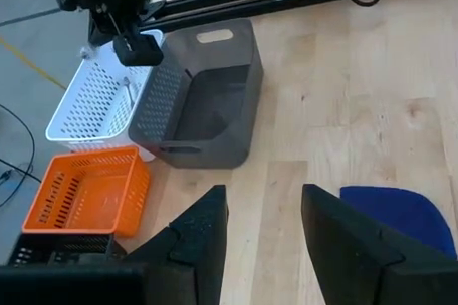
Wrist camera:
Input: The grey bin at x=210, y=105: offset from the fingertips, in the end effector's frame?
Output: Left by 4.3 centimetres, down by 6.3 centimetres, forward by 37.3 centimetres.
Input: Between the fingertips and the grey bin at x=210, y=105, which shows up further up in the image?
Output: The grey bin at x=210, y=105.
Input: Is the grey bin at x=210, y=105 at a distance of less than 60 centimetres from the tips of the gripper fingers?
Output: Yes.
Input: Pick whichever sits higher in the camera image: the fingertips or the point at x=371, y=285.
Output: The fingertips.
